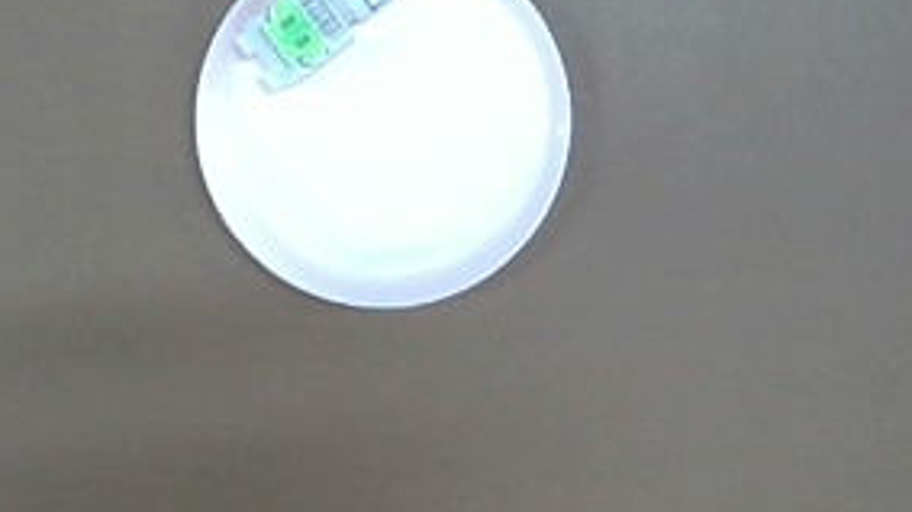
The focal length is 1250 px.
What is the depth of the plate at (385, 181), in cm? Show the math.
Physical span ≈ 18.2 cm
Edges: (198, 120), (568, 120)
Apparent span = 568 - 198 = 370 px
Distance = focal length · physical span / apparent span = 1250 · 18.2 / 370 = 61.5 cm
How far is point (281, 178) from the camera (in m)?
0.625
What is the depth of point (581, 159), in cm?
62.5
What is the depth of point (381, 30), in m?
0.615
